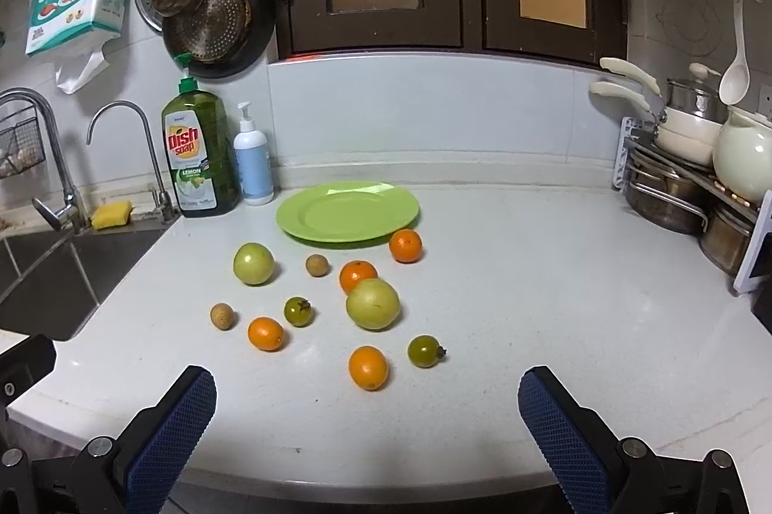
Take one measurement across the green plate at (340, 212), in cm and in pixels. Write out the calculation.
True span: about 21.9 cm
Edges: (276, 217), (418, 207)
Span in pixels = sqrt((418 - 276)^2 + (217 - 207)^2) = 142 px
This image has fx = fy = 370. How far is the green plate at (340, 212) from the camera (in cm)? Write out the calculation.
Depth = focal length * true span / span in pixels = 370 * 21.9 / 142 = 57.1 cm
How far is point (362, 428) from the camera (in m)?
0.263
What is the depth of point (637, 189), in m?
0.534
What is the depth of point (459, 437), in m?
0.249
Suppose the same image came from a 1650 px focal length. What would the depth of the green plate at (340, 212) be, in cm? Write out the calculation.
Depth = focal length * true span / span in pixels = 1650 * 21.9 / 142 = 254.5 cm
